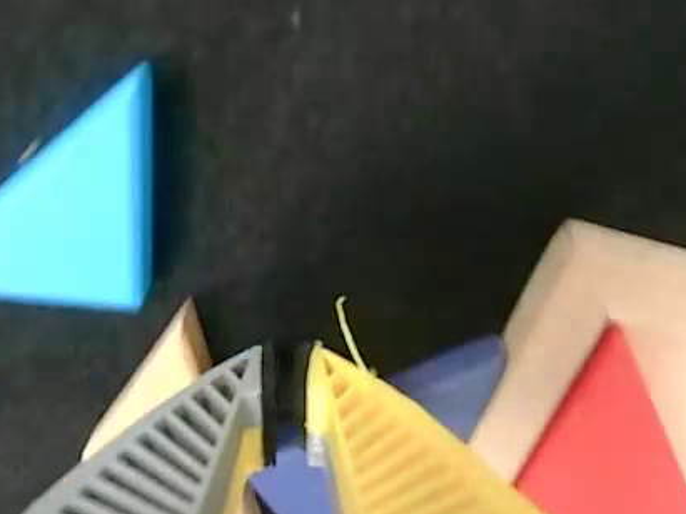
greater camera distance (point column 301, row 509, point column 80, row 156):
Point column 301, row 509.
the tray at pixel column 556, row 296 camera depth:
11 cm.
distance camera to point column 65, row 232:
10 cm.
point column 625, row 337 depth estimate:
11 cm.
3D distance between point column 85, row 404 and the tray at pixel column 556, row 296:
8 cm.
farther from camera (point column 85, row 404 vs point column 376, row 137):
Point column 85, row 404.
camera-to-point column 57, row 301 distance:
11 cm.
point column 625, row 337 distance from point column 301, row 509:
6 cm.
